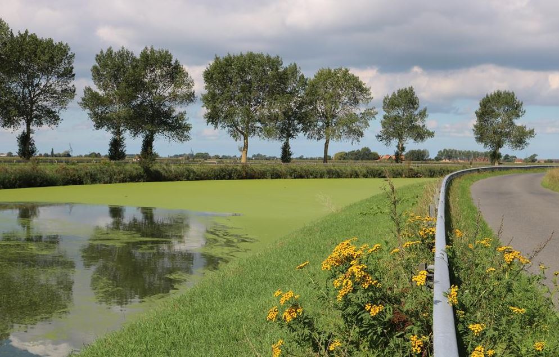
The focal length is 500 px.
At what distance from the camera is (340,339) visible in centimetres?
443

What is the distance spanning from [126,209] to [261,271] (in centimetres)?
1341

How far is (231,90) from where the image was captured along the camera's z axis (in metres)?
64.1

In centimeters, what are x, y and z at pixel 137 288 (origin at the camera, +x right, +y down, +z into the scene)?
(-252, 195, 884)

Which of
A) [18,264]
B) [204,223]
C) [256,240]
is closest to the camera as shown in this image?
[18,264]

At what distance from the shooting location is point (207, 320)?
6434mm

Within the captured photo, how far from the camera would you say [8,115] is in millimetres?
51406

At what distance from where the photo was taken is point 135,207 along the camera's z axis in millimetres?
21609

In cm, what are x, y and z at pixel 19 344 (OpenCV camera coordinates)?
(-328, 210, 630)

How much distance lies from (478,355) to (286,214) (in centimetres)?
1637

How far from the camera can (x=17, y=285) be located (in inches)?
347

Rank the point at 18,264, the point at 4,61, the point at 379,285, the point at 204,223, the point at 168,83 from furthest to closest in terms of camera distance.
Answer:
the point at 168,83, the point at 4,61, the point at 204,223, the point at 18,264, the point at 379,285

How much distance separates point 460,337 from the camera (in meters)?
4.27

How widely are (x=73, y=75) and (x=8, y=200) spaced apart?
3721cm

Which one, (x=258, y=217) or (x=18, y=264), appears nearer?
(x=18, y=264)

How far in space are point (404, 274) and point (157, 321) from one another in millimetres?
3287

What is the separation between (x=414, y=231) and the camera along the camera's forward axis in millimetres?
7398

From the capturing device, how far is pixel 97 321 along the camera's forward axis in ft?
23.6

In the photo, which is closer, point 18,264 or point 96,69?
point 18,264

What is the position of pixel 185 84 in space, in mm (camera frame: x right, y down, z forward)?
(-11374, -11374, 60156)

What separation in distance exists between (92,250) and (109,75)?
5177cm

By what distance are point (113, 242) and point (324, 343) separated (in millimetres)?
9957

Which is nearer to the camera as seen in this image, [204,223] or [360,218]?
[360,218]
